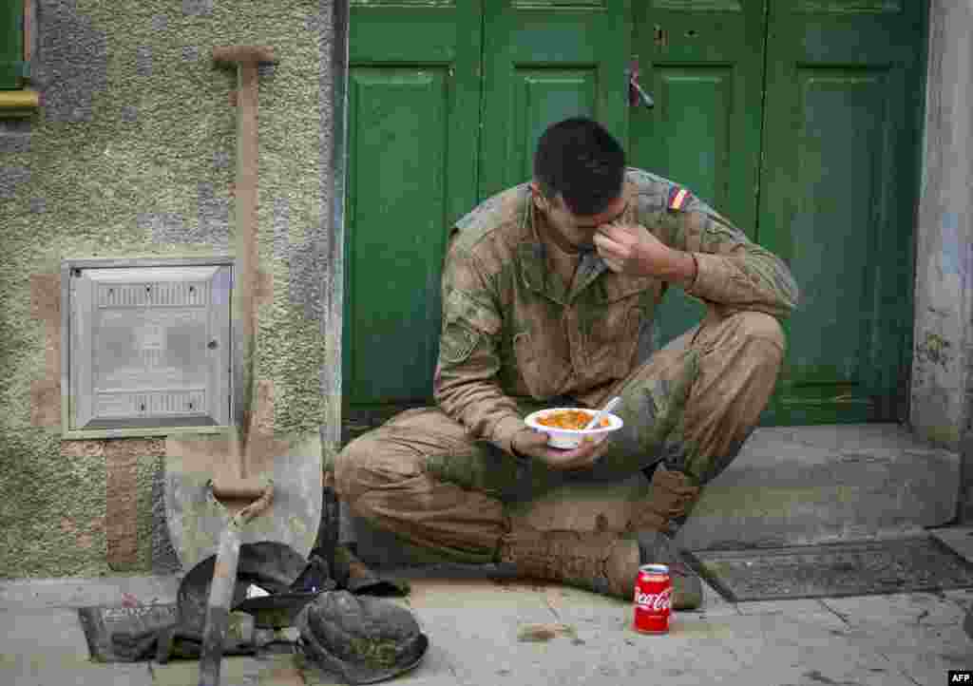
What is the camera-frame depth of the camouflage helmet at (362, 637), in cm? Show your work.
Edge pixels: (296, 640), (428, 640)
Real size parallel to the image plane ≈ 35.0 cm
Apparent size = 428 − 296 = 132 px
Focal length ≈ 1960 px
Depth = focal length × real size ÷ apparent size = 1960 × 35.0 ÷ 132 = 519.7 cm
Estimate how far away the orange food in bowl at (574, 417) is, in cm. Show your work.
Edge pixels: (532, 417), (606, 419)
Real size parallel to the image plane ≈ 21.1 cm
Apparent size = √((606 − 532)² + (419 − 417)²) = 74 px
Depth = focal length × real size ÷ apparent size = 1960 × 21.1 ÷ 74 = 558.9 cm
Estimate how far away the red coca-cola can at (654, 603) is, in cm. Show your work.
Edge pixels: (653, 563), (651, 634)
Real size parallel to the image plane ≈ 19.8 cm
Apparent size = √((653 − 651)² + (634 − 563)²) = 71 px
Depth = focal length × real size ÷ apparent size = 1960 × 19.8 ÷ 71 = 546.6 cm
